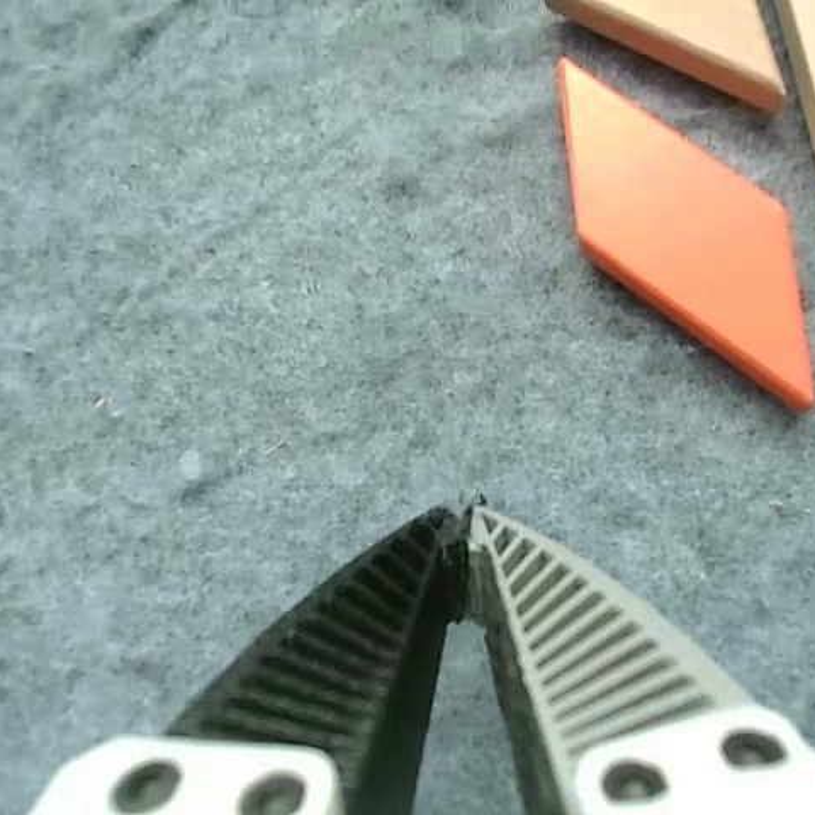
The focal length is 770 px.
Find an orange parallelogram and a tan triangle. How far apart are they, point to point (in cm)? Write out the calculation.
Orange parallelogram: pixel (690, 230), depth ≈ 13.0 cm
Tan triangle: pixel (681, 34), depth ≈ 13.4 cm
Difference in the image plane ≈ 3.5 cm
Depth difference = 13.4 - 13.0 = 0.4 cm
Distance = √(difference in the image plane² + depth difference²) = √(3.5² + 0.4²) = 3.5 cm
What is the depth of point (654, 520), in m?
0.135
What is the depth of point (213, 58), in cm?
16.0
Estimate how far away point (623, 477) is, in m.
0.137
